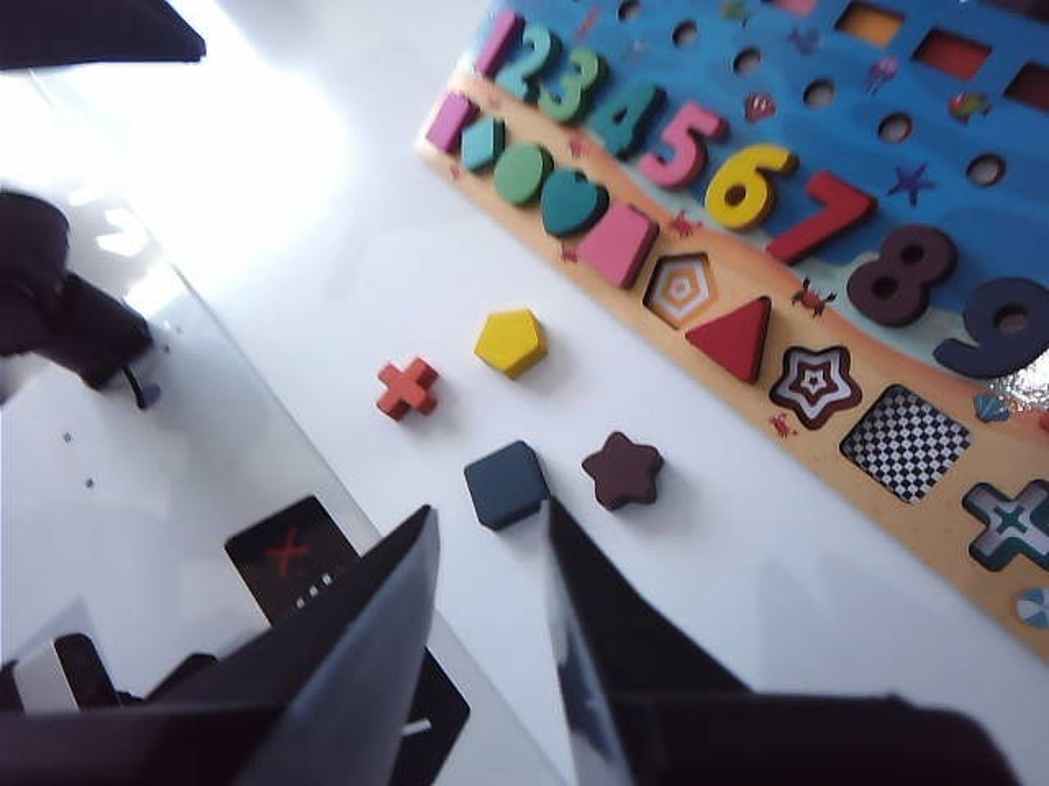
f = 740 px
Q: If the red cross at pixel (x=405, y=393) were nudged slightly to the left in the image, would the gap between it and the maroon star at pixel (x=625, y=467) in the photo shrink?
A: no
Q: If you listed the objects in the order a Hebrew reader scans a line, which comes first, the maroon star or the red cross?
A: the maroon star
